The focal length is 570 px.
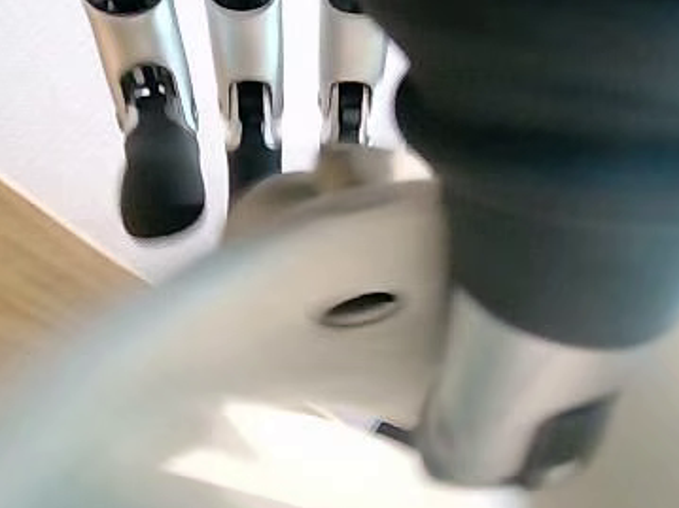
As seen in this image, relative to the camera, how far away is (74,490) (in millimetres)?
173

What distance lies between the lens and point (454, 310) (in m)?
0.067

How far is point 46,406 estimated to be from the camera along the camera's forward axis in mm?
176

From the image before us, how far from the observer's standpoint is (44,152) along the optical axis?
11.6 centimetres

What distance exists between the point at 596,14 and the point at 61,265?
0.119 metres

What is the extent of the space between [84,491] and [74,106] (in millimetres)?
120

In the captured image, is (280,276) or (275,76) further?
(275,76)

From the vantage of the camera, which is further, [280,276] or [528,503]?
[528,503]

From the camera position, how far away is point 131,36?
118 millimetres

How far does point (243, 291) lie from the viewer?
0.279 feet

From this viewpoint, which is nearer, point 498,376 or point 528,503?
point 498,376

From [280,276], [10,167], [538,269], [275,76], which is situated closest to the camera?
[538,269]

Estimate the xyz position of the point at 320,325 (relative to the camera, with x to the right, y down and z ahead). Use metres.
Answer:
(-0.003, 0.010, 0.083)

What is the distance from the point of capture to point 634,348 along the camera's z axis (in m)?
0.059

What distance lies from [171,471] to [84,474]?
29 millimetres

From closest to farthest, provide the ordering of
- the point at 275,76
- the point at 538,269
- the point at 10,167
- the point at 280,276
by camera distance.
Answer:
the point at 538,269 → the point at 280,276 → the point at 10,167 → the point at 275,76

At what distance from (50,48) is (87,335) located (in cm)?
6.7

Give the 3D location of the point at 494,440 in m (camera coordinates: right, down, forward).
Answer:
(0.018, 0.021, 0.070)

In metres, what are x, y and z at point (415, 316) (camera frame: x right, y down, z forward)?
(0.010, 0.008, 0.079)

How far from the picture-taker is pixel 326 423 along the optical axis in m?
0.150

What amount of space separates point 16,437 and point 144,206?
0.096 m

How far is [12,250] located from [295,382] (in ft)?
0.230

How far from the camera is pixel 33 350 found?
0.417 ft
